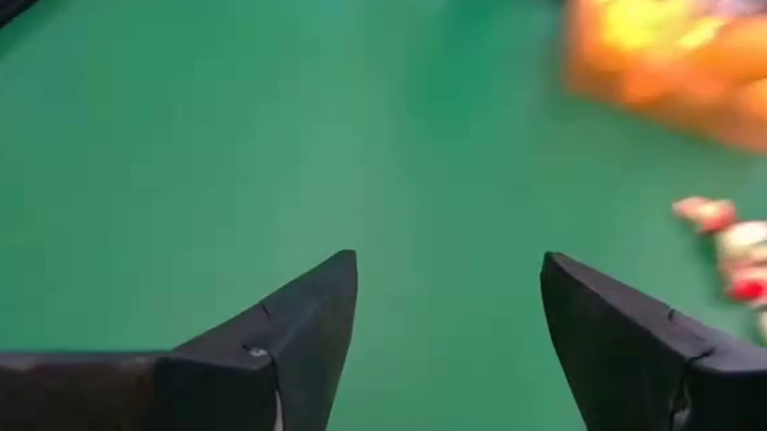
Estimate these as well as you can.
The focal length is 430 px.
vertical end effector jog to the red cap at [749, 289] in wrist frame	down by 12.5 cm
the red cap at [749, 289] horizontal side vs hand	right
